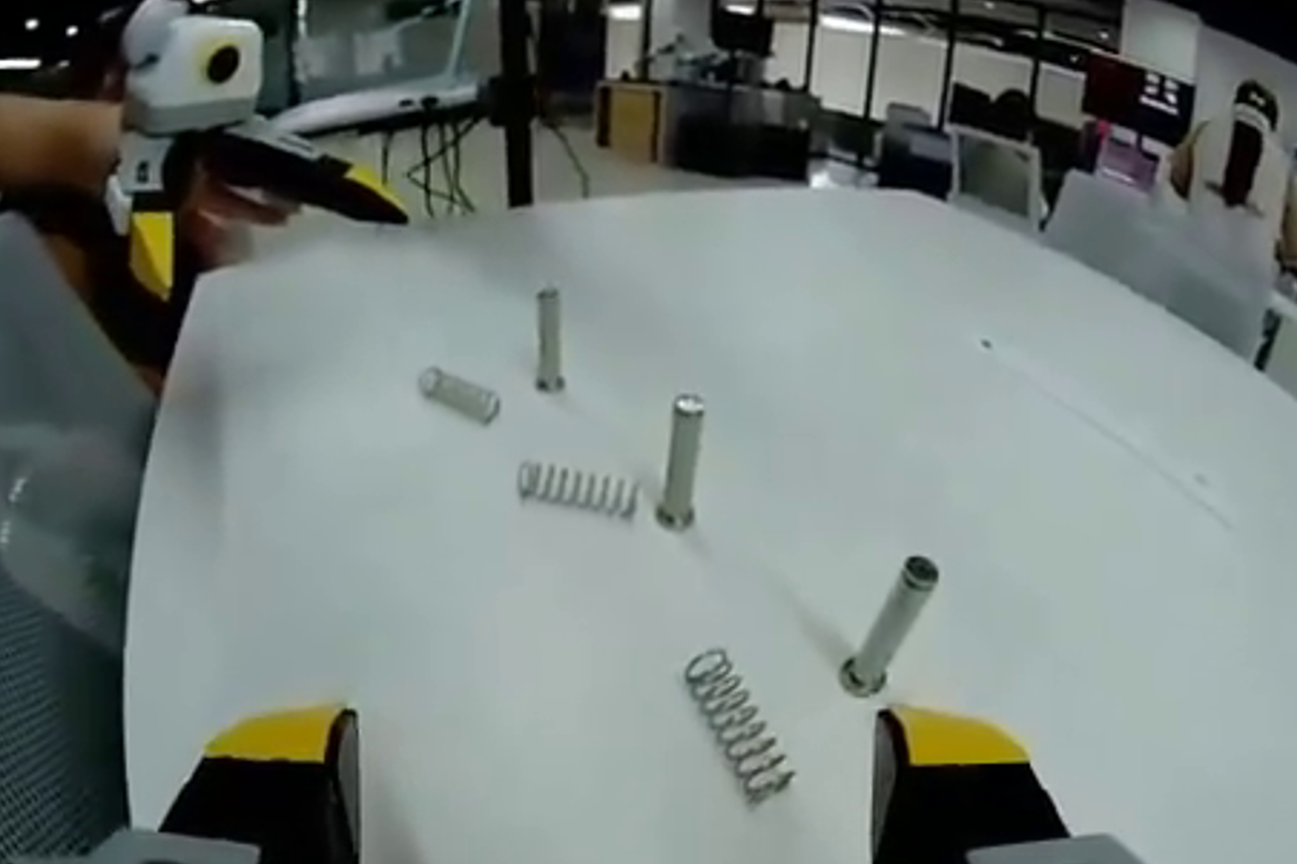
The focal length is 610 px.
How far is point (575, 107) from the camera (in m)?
5.432
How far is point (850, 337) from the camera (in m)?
0.413
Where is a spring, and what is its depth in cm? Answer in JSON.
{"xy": [560, 486], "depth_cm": 26.6}
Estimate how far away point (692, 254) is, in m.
0.548
